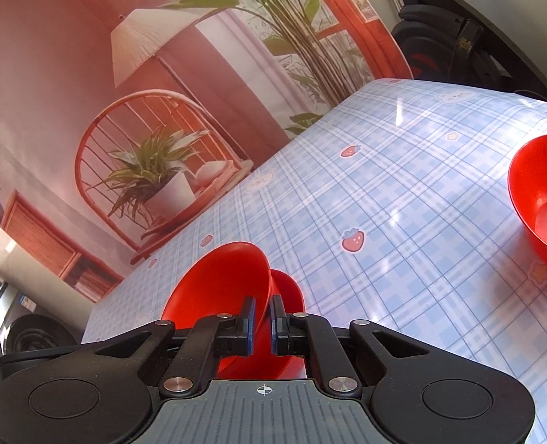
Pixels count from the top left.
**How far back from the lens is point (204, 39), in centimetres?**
Its depth is about 50.9cm.

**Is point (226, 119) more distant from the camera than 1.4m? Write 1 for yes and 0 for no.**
0

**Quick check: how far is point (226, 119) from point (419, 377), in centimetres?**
It comes to 65.6cm.

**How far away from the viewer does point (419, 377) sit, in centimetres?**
Depth: 5.3cm.

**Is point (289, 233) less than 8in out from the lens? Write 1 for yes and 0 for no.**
0

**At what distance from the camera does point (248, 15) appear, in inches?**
I'd say 19.7in.

